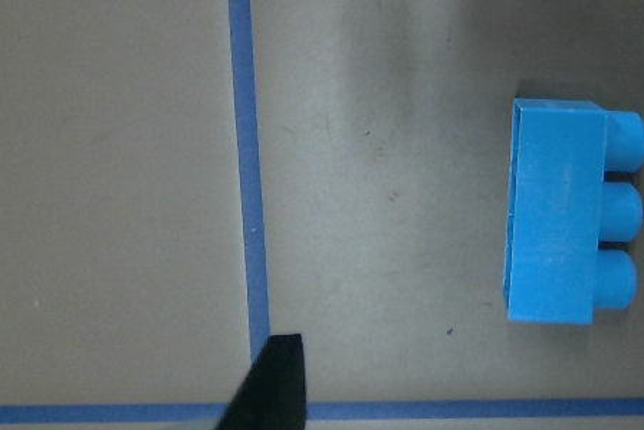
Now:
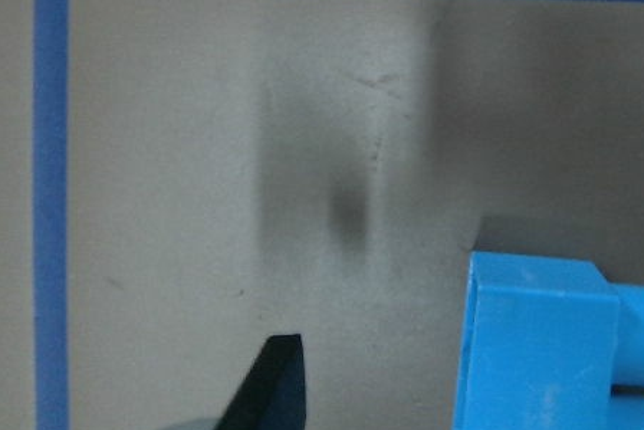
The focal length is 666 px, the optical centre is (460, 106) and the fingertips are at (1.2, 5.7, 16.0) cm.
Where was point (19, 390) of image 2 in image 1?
[231, 203]
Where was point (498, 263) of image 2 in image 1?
[531, 101]
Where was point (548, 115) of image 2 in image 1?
[559, 6]
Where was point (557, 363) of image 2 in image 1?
[571, 152]
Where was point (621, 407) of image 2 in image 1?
[611, 186]
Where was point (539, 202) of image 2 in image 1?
[555, 64]
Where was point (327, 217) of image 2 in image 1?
[418, 82]
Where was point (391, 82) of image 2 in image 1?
out of view
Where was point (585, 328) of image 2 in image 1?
[586, 131]
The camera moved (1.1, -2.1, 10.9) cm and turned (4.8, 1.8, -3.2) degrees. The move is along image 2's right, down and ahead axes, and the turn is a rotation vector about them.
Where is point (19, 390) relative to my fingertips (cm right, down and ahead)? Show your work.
Same point in image 1: (231, 203)
Lens distortion: small
Corrected for the turn = (231, 203) rotated by (-4.8, -1.8, 3.2) degrees = (197, 248)
Shift in x = 197 − 19 = 178 px
Pixels from centre = 197 − 460 = -263 px
Depth = (focal length × move right − pixels from centre × move ahead) ÷ shift = (666 × 1.1 − (-263) × 10.9) ÷ 178 = (732.6 − (-2866.7)) ÷ 178 = 3599.3 ÷ 178 = 20.2 cm
Right of the camera ≈ -13.5 cm
Down from the camera ≈ 8.7 cm
From the fingertips = (right, down, depth) − fingertips = (-13.5, 8.7, 20.2) − (1.2, 5.7, 16.0) = (-14.7, 3.0, 4.2) cm
Would the fingertips close on that exact spot? no
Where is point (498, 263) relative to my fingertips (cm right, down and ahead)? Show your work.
Same point in image 1: (531, 101)
Lens distortion: small
Corrected for the turn = (531, 101) rotated by (-4.8, -1.8, 3.2) degrees = (509, 160)
Shift in y = 160 − 263 = -103 px
Pixels from centre = 160 − 106 = 54 px
Depth = (focal length × move down − pixels from centre × move ahead) ÷ shift = (666 × (-2.1) − 54 × 10.9) ÷ (-103) = (-1398.6 − 588.6) ÷ (-103) = -1987.2 ÷ (-103) = 19.3 cm
Right of the camera = (x − centre x) × depth ÷ focal length = (498 − 460) × 19.3 ÷ 666 = 1.1 cm
Down from the camera = (y − centre y) × depth ÷ focal length = (263 − 106) × 19.3 ÷ 666 = 4.5 cm
From the fingertips = (right, down, depth) − fingertips = (1.1, 4.5, 19.3) − (1.2, 5.7, 16.0) = (-0.1, -1.2, 3.3) cm
Would the fingertips close on that exact spot? no
